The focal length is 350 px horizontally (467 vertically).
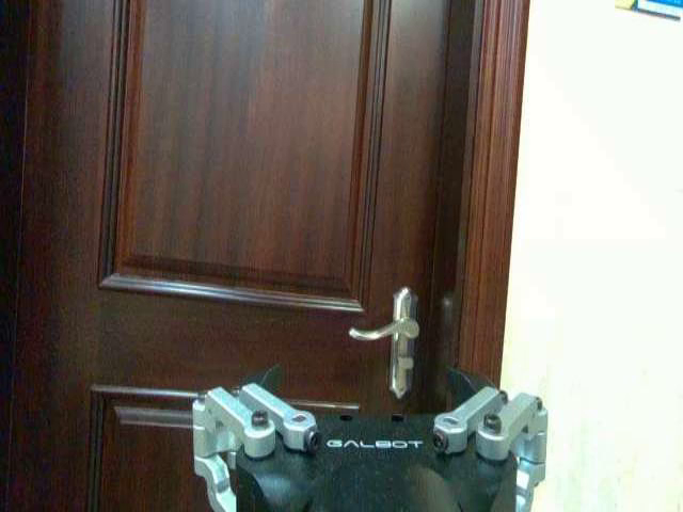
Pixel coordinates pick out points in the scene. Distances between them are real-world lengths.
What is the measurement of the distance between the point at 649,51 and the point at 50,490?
1.075 metres

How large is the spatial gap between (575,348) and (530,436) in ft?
1.598

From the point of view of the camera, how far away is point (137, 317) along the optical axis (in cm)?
55.0

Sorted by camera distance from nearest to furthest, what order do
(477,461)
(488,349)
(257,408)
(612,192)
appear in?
(477,461)
(257,408)
(488,349)
(612,192)

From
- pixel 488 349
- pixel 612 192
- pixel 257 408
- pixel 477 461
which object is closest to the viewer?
pixel 477 461

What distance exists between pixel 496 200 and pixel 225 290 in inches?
17.05

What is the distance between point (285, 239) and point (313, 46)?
24.7cm

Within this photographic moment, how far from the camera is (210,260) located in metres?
0.566

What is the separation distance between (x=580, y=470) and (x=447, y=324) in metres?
0.273

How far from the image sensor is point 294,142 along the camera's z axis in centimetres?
58.1

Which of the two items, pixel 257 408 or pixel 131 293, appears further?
pixel 131 293

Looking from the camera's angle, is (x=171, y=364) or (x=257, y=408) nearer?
(x=257, y=408)

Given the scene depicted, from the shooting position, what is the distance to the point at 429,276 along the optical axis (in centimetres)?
60.1

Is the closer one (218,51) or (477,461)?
(477,461)

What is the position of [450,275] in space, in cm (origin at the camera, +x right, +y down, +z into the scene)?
(16.1, 2.0, 54.3)

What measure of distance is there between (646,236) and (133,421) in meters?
0.851

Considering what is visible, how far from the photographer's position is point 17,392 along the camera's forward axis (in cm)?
52.7

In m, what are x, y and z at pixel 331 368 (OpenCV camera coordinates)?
(-0.027, 0.140, 0.590)

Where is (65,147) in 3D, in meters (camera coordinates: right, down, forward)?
(-0.434, -0.128, 0.533)

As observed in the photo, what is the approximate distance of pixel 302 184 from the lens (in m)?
0.584

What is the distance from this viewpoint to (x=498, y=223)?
0.506 m

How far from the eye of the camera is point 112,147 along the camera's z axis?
543 mm

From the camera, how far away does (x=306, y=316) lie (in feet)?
1.915
